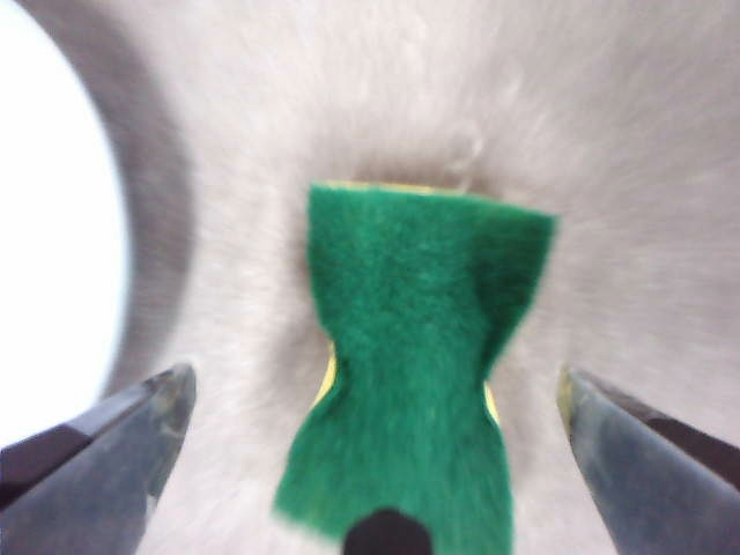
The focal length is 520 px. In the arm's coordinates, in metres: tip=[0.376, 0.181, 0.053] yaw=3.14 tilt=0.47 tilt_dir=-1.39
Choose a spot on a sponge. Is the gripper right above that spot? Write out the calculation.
Sponge: pixel (424, 276)
Spot straight below the gripper: (380, 374)
Offset right in the picture: about 0.012 m
Offset up in the picture: about 0.026 m
Picture right, in the arm's axes = (cos(yaw), sin(yaw)) = (cos(3.14), sin(3.14)) = (-1.000, 0.002)
Picture up, in the arm's axes = (-sin(yaw), cos(yaw)) = (-0.002, -1.000)
Move = offset right * picture right + offset up * picture up = 0.012 * (-1.000, 0.002) + 0.026 * (-0.002, -1.000) = (-0.012, -0.026) m
New position = tip + move = (0.376, 0.181) + (-0.012, -0.026) = (0.364, 0.155) m
Length of the move = sqrt((-0.012)^2 + (-0.026)^2) = 0.029 m
Lined up (within 0.02 m)? 0.029 >= 0.02, so no
